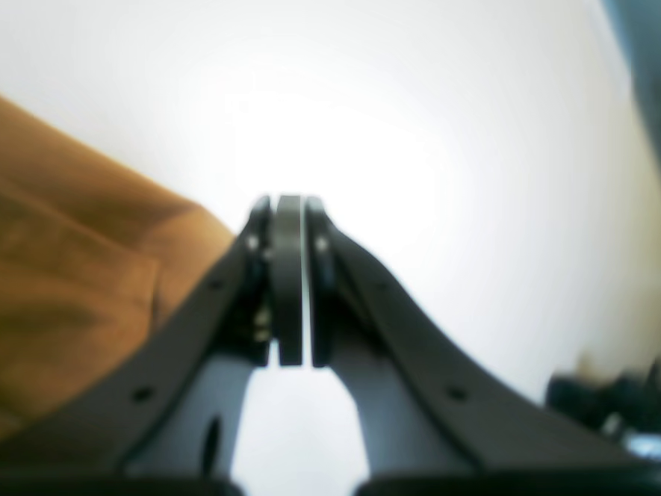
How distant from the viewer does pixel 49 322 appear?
0.518ft

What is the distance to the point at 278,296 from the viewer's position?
0.307 feet

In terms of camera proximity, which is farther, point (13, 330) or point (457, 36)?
point (457, 36)

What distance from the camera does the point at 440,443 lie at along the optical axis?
0.185 feet

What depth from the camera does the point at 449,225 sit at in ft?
1.166

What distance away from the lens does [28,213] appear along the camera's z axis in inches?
6.04

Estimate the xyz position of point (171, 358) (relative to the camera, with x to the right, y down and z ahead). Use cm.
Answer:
(-2.5, 1.8, 6.3)

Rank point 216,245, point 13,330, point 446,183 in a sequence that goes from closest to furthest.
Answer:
point 13,330 < point 216,245 < point 446,183

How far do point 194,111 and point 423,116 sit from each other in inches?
7.62

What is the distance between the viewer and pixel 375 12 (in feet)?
0.974

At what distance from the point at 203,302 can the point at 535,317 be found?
0.468 metres

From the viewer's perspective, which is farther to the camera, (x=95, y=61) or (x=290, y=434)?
(x=290, y=434)

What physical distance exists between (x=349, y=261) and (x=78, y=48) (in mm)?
161

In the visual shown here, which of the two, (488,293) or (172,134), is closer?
(172,134)

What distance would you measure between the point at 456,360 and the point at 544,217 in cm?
47.4

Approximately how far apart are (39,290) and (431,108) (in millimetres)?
299

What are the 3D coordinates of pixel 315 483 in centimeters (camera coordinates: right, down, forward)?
(-1.0, 14.6, 25.2)

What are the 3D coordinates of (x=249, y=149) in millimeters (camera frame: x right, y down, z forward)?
(-46, -55, 228)

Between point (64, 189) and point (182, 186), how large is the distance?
2.11 inches

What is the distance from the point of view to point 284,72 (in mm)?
244

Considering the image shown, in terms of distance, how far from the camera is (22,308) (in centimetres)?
15.1

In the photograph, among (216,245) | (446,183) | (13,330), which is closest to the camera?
(13,330)

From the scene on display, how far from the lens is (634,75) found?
691 millimetres
